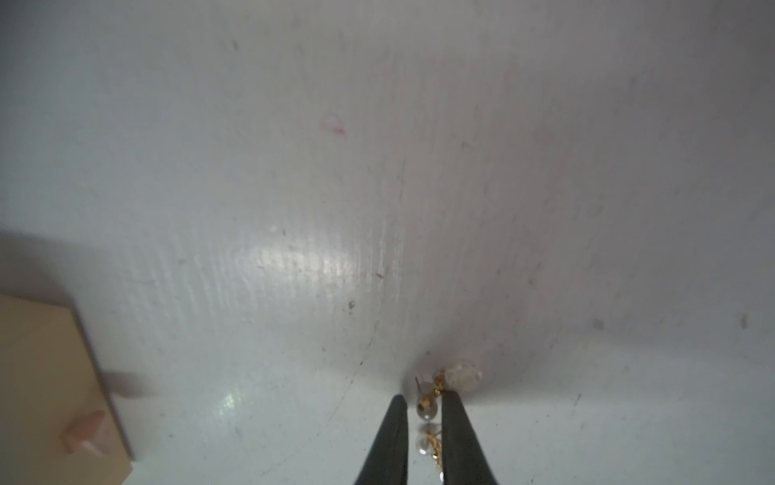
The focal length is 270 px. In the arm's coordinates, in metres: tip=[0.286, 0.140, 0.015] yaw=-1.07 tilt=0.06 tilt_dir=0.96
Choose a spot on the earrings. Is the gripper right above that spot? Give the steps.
Earrings: at (428, 409)
Going straight down, the gripper lands at: (410, 406)
Offset right in the image ≈ 0.006 m
Offset up in the image ≈ 0.000 m
Image right, in the arm's axes = (cos(yaw), sin(yaw)) = (cos(-1.07), sin(-1.07)) = (0.480, -0.877)
Image up, in the arm's axes = (-sin(yaw), cos(yaw)) = (0.877, 0.480)
Move = offset right × image right + offset up × image up = 0.006 × (0.480, -0.877) + 0.000 × (0.877, 0.480) = (0.003, -0.005) m
Target = tip + move = (0.286, 0.140) + (0.003, -0.005) = (0.289, 0.135) m
Length of the move = √(0.003² + (-0.005)²) = 0.006 m
Lined up (within 0.02 m)? 0.006 < 0.02, so yes
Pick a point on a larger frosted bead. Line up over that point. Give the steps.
Larger frosted bead: at (463, 376)
Going straight down, the gripper lands at: (410, 406)
Offset right in the image ≈ 0.018 m
Offset up in the image ≈ 0.012 m
Image right, in the arm's axes = (cos(yaw), sin(yaw)) = (cos(-1.07), sin(-1.07)) = (0.480, -0.877)
Image up, in the arm's axes = (-sin(yaw), cos(yaw)) = (0.877, 0.480)
Move = offset right × image right + offset up × image up = 0.018 × (0.480, -0.877) + 0.012 × (0.877, 0.480) = (0.019, -0.010) m
Target = tip + move = (0.286, 0.140) + (0.019, -0.010) = (0.305, 0.130) m
Length of the move = √(0.019² + (-0.010)²) = 0.021 m
Lined up to begin with (within 0.02 m)? 0.021 ≥ 0.02, so no
